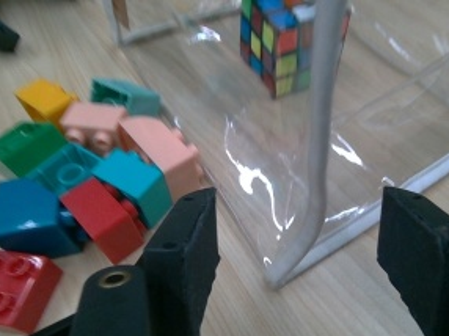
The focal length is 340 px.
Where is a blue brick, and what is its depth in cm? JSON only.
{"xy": [132, 176], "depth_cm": 17.3}
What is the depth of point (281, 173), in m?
0.22
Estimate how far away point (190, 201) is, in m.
0.09
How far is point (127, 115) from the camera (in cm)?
20.5
